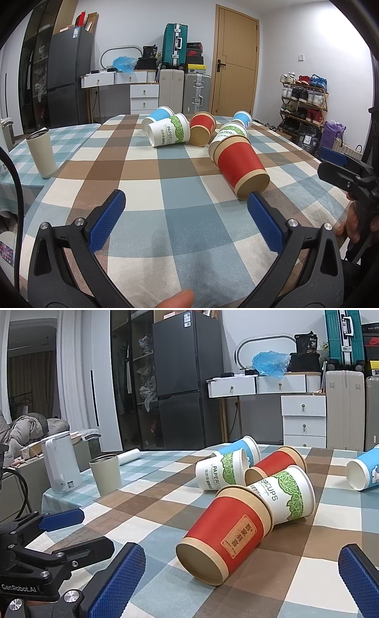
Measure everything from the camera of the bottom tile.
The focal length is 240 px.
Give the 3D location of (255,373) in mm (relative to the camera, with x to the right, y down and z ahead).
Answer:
(540, -792, 1871)

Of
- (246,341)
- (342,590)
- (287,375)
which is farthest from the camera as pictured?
(246,341)

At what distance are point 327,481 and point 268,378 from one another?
1.63 metres

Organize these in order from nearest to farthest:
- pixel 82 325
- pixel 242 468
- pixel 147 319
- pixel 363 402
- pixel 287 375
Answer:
pixel 242 468 → pixel 363 402 → pixel 287 375 → pixel 147 319 → pixel 82 325

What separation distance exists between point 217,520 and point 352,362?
72.87 inches

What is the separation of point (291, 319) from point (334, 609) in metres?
2.60

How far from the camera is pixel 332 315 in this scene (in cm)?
136.5

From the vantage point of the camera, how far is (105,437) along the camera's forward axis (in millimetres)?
3951

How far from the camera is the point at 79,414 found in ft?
12.39

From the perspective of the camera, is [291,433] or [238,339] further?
[238,339]

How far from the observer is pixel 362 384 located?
4.234 feet

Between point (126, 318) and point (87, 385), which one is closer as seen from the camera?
point (126, 318)

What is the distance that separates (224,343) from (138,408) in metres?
1.50

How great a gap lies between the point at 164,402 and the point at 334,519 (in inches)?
100.35

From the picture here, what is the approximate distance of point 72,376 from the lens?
3.53 metres

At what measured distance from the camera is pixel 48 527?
0.23 m

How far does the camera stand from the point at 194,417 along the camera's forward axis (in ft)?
7.99

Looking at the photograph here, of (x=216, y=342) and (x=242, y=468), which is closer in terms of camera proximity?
(x=242, y=468)

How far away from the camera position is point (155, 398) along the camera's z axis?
303.2 centimetres

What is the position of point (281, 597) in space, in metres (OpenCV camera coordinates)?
(0.078, 0.121, 0.176)

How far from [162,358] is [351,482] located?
100.55 inches

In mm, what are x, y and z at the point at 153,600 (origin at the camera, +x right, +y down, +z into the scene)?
(-42, 132, 202)

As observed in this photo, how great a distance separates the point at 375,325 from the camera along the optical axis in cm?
127.3
